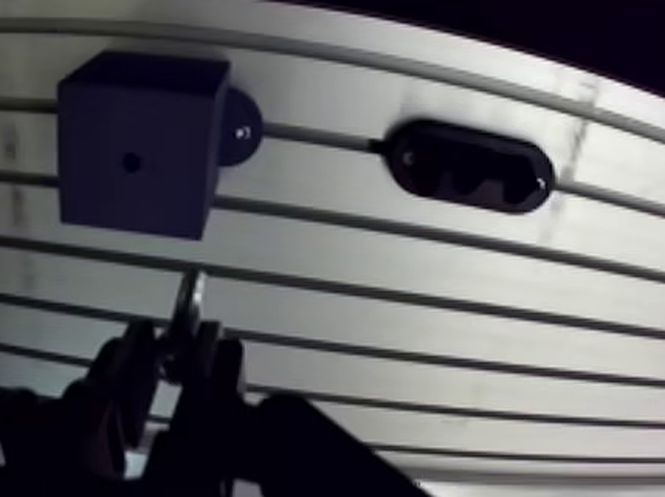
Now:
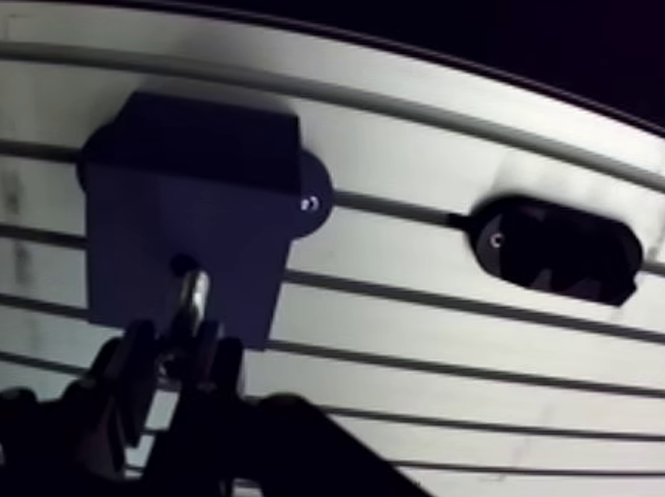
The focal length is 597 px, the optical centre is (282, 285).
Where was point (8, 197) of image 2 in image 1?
[7, 146]
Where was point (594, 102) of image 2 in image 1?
[481, 34]
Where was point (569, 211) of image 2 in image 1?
[475, 132]
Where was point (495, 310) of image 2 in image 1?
[424, 233]
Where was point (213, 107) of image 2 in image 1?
[162, 57]
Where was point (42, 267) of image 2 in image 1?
[34, 207]
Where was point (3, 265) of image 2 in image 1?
[3, 209]
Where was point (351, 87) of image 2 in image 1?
[271, 37]
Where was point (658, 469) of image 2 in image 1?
[629, 418]
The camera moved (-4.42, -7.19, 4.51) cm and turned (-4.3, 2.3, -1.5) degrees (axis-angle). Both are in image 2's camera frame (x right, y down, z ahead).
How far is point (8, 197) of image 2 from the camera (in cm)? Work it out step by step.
Match in image 1: (7, 146)
Lens distortion: too large to triangulate
Estimated depth ≈ 27.8 cm
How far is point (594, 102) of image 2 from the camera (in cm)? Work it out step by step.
Match in image 1: (481, 34)
Lens distortion: too large to triangulate
Estimated depth ≈ 24.1 cm
